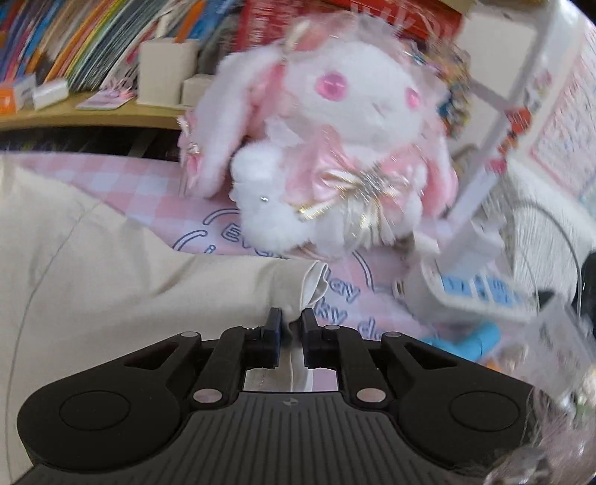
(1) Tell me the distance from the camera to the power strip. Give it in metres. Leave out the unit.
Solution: 0.190
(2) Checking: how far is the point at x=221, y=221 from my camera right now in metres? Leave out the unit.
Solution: 0.215
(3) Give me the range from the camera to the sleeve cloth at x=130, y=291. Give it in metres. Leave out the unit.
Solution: 0.141
